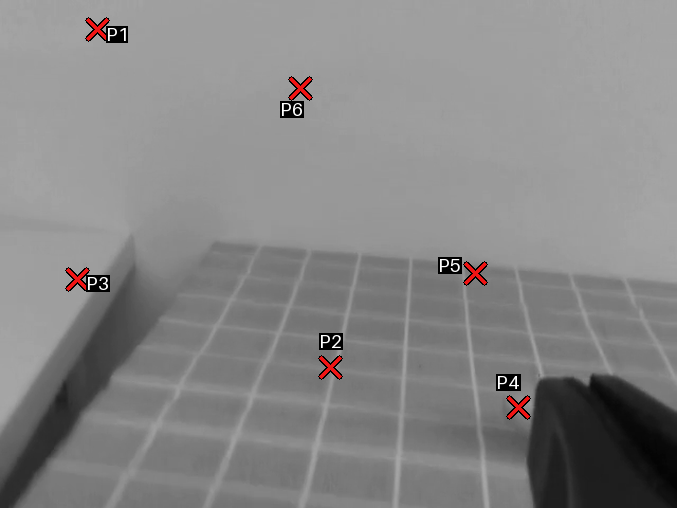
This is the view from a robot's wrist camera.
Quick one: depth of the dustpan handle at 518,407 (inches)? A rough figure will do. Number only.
14
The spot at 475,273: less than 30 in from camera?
yes
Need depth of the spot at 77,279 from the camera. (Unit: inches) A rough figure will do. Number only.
23
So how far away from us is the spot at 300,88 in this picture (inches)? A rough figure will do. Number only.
23
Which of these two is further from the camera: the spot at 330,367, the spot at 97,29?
spot at 97,29
